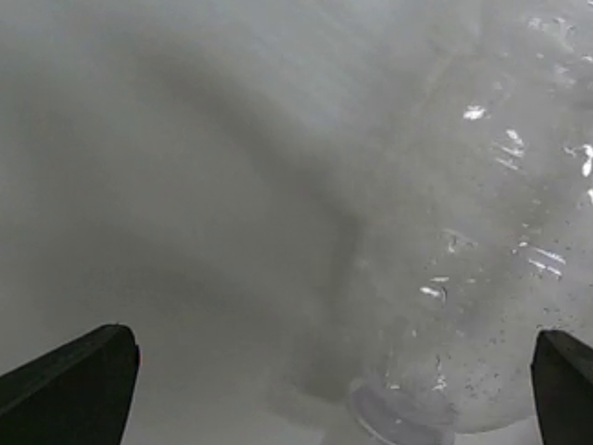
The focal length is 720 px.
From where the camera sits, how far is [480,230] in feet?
0.66

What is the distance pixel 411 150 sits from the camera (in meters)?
0.19

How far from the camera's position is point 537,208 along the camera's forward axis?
0.655ft

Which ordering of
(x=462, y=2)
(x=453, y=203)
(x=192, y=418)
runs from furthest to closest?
(x=192, y=418) > (x=453, y=203) > (x=462, y=2)

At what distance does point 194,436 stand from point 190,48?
0.12 metres

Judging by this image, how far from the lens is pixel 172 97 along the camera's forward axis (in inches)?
7.28

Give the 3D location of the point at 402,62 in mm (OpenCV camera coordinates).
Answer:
(27, -40, 183)

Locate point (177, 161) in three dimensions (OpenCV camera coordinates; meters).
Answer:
(-0.031, -0.016, 0.192)

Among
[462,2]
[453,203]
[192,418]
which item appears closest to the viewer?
[462,2]

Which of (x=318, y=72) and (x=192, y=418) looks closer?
(x=318, y=72)

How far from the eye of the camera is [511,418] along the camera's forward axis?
0.749ft

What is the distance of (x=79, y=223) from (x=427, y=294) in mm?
100

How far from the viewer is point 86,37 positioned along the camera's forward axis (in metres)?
0.18

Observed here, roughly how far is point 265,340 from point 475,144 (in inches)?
3.28

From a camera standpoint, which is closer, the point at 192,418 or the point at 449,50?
the point at 449,50

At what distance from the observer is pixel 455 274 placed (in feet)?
0.68

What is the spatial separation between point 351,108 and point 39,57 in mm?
77

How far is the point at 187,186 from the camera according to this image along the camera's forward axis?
195 millimetres

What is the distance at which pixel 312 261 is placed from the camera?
204mm

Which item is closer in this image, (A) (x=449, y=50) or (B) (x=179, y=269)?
(A) (x=449, y=50)

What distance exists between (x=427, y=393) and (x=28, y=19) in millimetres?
154

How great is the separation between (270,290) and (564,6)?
10.9cm

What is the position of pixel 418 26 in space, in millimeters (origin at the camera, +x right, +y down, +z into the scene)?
(31, -49, 179)
